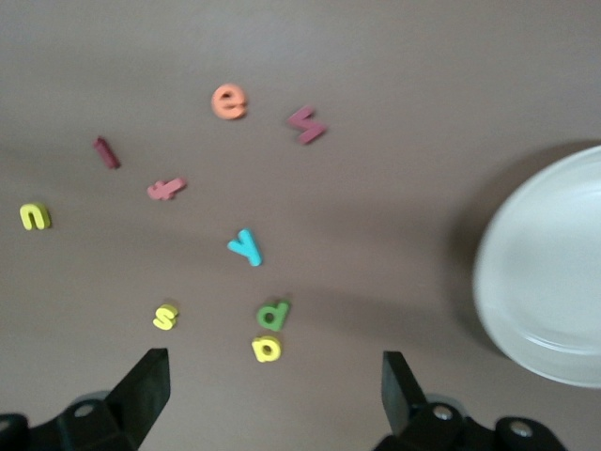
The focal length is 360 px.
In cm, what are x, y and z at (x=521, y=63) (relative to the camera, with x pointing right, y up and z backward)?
(16.1, 12.0, -26.4)

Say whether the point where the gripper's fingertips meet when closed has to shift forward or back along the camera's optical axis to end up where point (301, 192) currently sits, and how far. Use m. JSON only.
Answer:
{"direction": "forward", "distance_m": 0.151}

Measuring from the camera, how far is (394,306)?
0.330 meters

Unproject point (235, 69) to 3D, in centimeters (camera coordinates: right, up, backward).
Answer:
(-5.5, 12.8, -29.5)

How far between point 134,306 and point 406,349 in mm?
274

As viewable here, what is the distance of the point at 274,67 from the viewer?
290 mm

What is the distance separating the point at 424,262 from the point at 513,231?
0.073 meters

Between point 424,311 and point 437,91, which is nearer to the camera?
point 437,91

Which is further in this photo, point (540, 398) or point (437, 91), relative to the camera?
point (540, 398)

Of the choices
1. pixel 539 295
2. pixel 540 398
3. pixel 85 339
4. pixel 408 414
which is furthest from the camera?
pixel 85 339

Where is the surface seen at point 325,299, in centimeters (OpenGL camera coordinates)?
(2.1, -6.7, -33.9)

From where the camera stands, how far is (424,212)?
30.3 cm

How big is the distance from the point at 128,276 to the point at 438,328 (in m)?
0.304

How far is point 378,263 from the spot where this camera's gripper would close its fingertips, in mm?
178

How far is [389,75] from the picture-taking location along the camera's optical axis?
0.280 m

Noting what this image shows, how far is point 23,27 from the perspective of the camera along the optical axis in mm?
311

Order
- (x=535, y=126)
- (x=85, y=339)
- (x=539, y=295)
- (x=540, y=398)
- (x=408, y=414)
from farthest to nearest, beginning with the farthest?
1. (x=85, y=339)
2. (x=540, y=398)
3. (x=539, y=295)
4. (x=535, y=126)
5. (x=408, y=414)

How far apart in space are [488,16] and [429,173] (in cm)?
11.8

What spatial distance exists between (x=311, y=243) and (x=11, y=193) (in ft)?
0.991

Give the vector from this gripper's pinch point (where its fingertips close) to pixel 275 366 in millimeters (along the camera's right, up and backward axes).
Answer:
(-17, -82, -204)

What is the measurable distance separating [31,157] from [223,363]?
275 millimetres

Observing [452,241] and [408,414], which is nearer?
[408,414]

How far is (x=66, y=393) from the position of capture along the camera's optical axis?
42.1 centimetres

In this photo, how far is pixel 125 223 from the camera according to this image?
0.348 meters

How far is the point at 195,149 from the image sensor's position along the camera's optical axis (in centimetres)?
31.8

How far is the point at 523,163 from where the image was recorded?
0.282 meters

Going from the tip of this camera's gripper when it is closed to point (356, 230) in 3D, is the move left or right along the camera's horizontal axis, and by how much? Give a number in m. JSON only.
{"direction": "right", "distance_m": 0.057}
